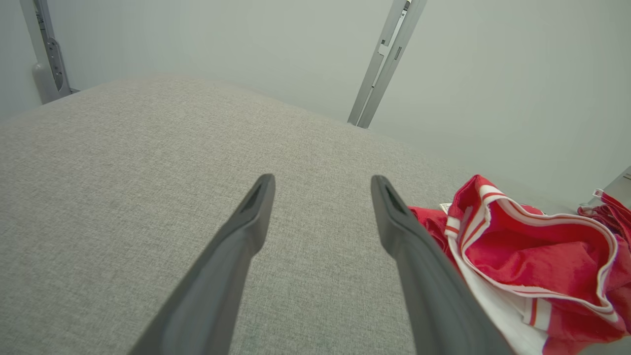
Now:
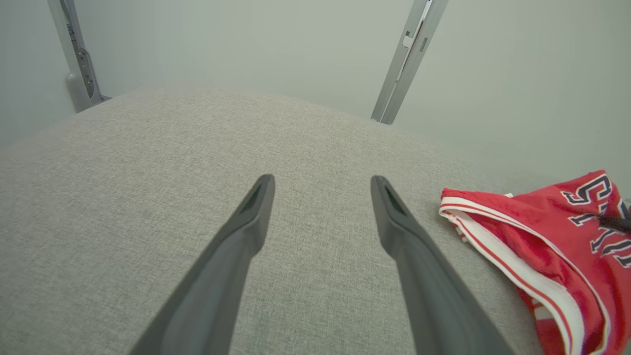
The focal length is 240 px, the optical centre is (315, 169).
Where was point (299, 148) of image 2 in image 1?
[272, 146]
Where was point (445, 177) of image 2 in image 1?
[410, 177]
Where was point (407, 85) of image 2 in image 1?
[382, 91]
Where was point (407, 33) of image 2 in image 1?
[382, 42]
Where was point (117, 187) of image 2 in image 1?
[83, 177]
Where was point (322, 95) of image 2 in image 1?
[300, 97]
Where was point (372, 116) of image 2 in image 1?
[349, 120]
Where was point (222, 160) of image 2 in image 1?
[193, 155]
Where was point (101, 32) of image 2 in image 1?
[74, 22]
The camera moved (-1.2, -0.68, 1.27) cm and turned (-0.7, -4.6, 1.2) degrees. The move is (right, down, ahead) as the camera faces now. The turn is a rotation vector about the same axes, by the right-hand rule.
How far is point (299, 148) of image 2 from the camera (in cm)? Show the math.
Same point in image 1: (272, 146)
Lens distortion: small
Without the rotation = (272, 146) rotated by (0.7, 4.6, -1.2) degrees = (291, 144)
Disparity in x = 291 - 299 = -8 px, too small to triangulate
Estimated depth ≈ 30.6 cm
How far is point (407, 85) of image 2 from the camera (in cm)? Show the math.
Same point in image 1: (382, 91)
Lens distortion: small
Without the rotation = (382, 91) rotated by (0.7, 4.6, -1.2) degrees = (402, 84)
Disparity in x = 402 - 407 = -5 px, too small to triangulate
Estimated depth ≈ 70.6 cm
